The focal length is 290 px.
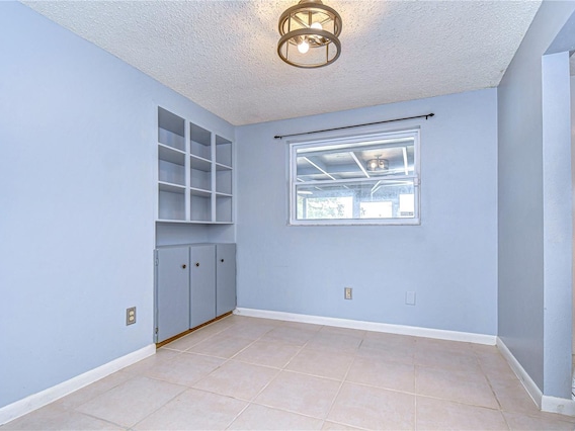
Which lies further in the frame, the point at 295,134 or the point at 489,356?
the point at 295,134

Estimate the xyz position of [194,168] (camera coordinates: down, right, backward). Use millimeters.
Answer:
(-552, -1087, -3406)

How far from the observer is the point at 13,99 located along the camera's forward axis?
1.61 meters

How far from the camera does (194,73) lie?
2410mm

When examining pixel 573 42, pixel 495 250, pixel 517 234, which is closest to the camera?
pixel 573 42

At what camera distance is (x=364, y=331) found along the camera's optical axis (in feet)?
9.63

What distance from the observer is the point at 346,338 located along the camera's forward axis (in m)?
2.75

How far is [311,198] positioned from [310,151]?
0.57 meters

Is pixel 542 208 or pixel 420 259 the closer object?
pixel 542 208

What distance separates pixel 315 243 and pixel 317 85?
5.30 feet

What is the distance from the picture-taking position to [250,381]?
76.7 inches

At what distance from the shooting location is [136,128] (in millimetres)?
2319

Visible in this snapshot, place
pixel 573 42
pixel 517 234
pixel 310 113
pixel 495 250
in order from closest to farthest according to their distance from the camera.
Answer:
pixel 573 42
pixel 517 234
pixel 495 250
pixel 310 113

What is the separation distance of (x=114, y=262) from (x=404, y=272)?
255cm

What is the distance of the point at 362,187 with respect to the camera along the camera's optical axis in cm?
313

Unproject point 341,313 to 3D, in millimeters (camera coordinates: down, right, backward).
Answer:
(1047, 580, -3097)

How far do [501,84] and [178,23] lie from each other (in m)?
2.58

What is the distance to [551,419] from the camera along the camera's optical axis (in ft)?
4.97

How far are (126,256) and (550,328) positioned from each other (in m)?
2.75

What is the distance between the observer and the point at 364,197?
10.2ft

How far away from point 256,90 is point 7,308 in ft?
7.73

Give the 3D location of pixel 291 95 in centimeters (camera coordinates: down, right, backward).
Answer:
(-116, 3, -280)

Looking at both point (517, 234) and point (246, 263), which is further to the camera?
point (246, 263)
